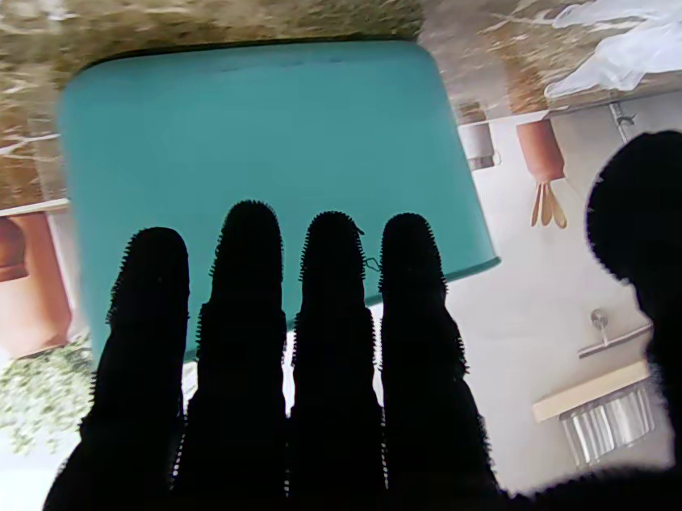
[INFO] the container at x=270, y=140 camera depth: 22 cm.
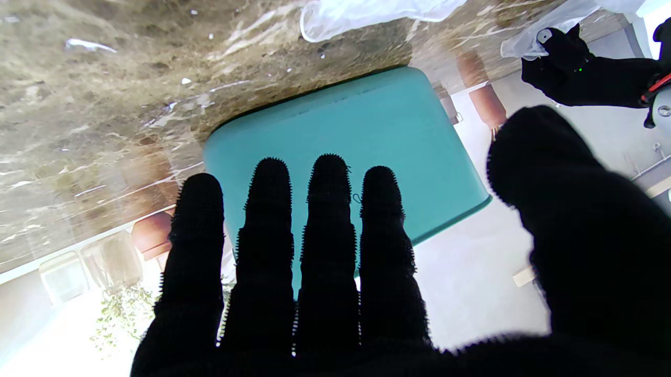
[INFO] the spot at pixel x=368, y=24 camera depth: 17 cm.
